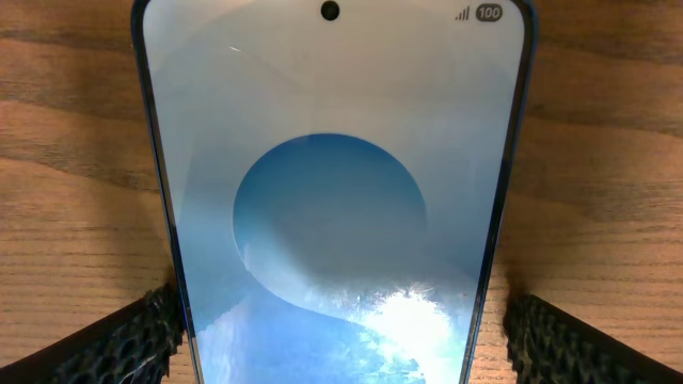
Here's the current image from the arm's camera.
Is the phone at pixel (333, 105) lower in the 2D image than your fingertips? no
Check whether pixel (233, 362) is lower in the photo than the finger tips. yes
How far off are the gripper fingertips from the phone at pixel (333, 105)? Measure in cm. 5.8 cm
